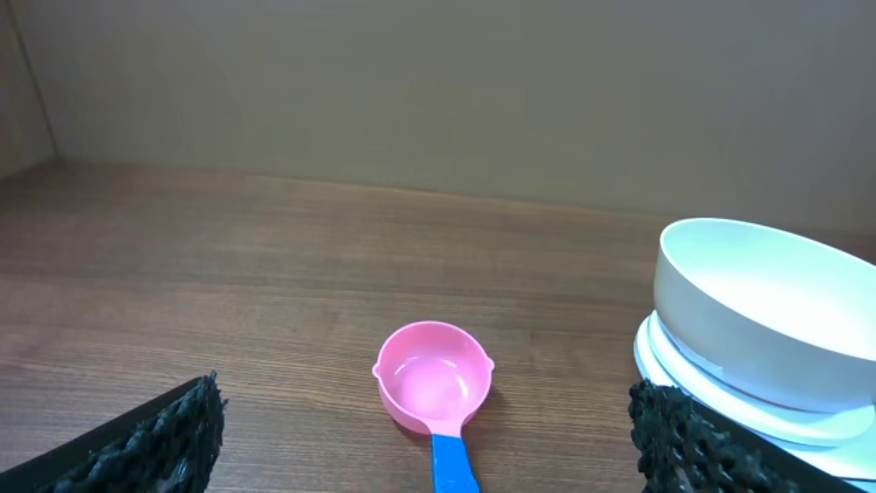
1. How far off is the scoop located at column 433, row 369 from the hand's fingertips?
roughly 9.0 inches
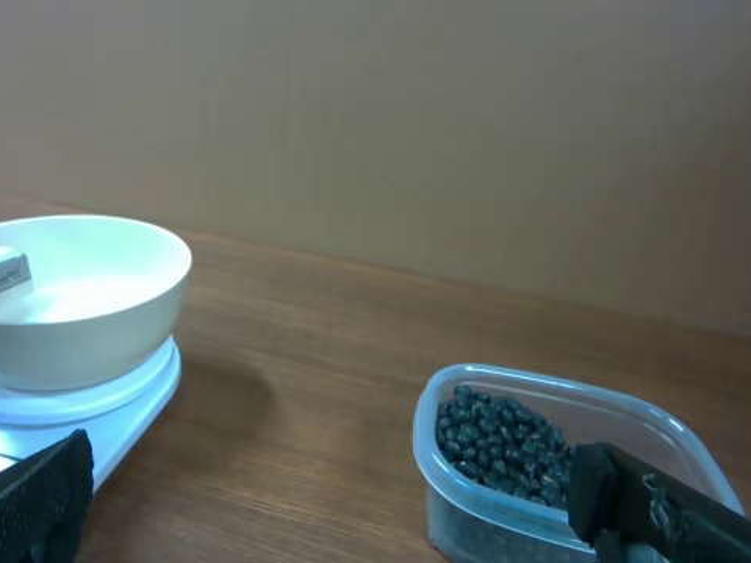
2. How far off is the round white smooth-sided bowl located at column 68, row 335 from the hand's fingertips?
roughly 9.2 inches
